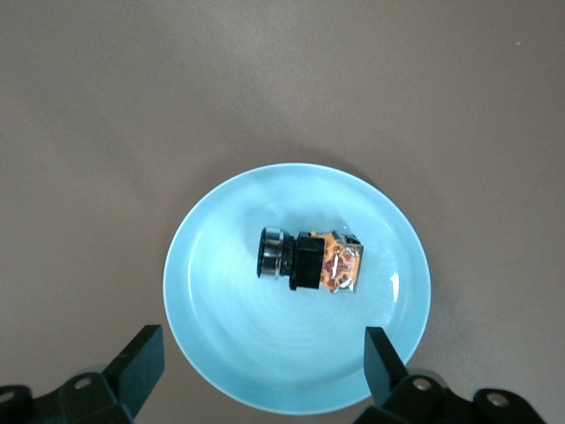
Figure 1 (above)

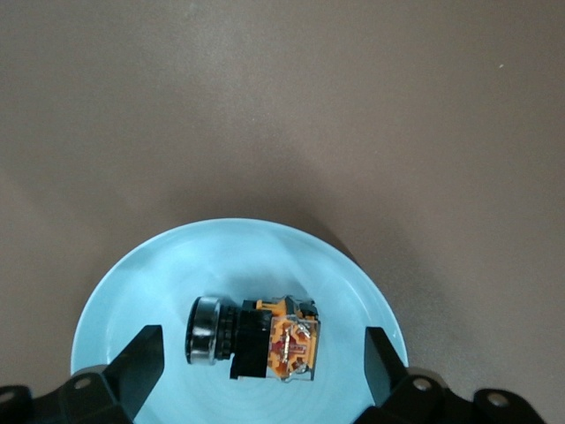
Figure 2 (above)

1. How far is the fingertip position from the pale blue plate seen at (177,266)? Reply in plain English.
About 0.066 m straight-line.
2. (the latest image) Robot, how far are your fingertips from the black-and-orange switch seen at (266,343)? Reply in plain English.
0.008 m.
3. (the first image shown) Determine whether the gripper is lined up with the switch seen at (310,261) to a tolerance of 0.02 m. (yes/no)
No.
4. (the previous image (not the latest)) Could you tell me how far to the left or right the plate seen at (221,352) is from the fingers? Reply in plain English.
Close to 0.039 m left.
